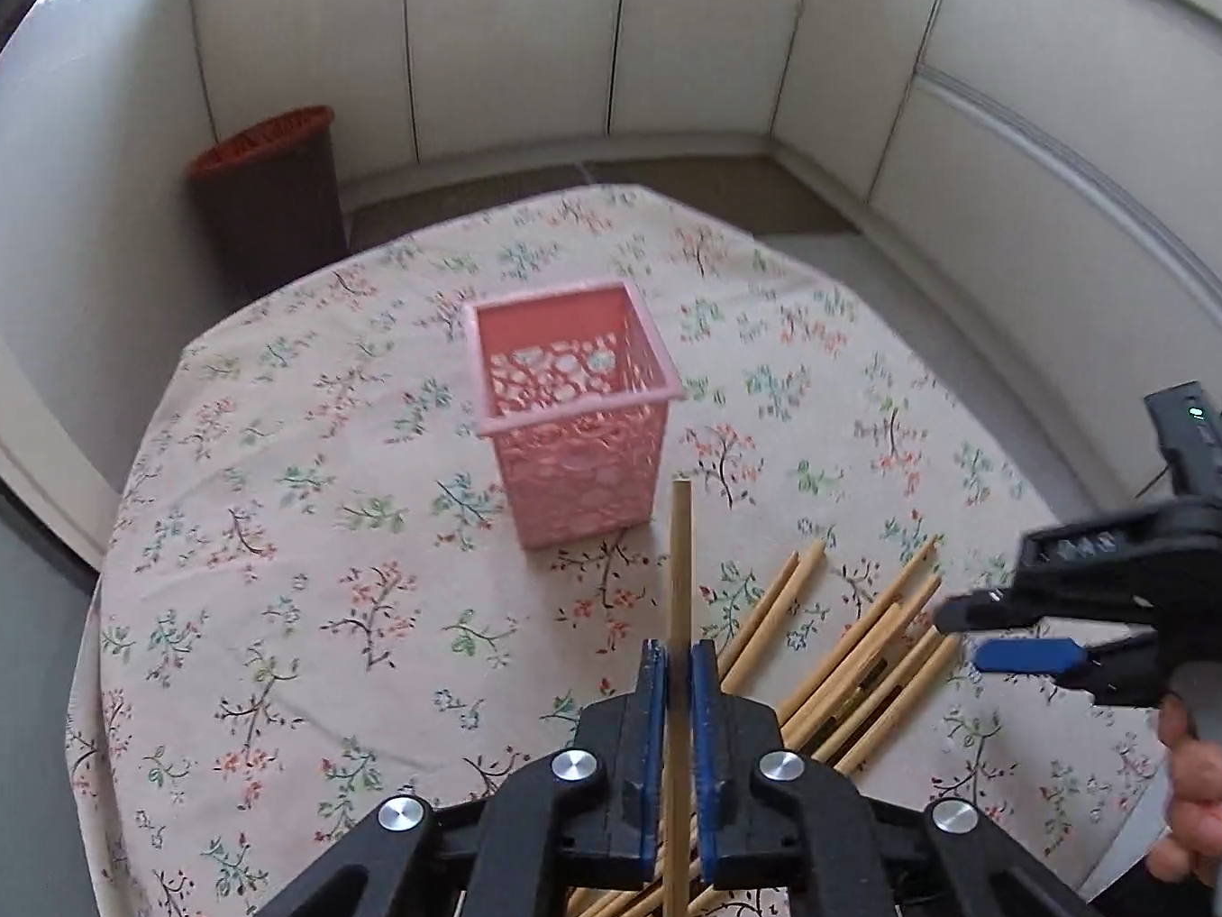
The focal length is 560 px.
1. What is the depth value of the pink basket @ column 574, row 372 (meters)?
I'd say 0.258 m.
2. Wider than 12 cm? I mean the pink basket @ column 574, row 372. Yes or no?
no
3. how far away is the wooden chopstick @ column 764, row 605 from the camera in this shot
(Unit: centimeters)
Maybe 26.9 cm.
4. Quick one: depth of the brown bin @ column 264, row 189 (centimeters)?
Close to 53.0 cm.
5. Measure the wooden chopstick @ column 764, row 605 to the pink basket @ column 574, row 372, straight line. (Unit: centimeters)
14.6 cm or so.
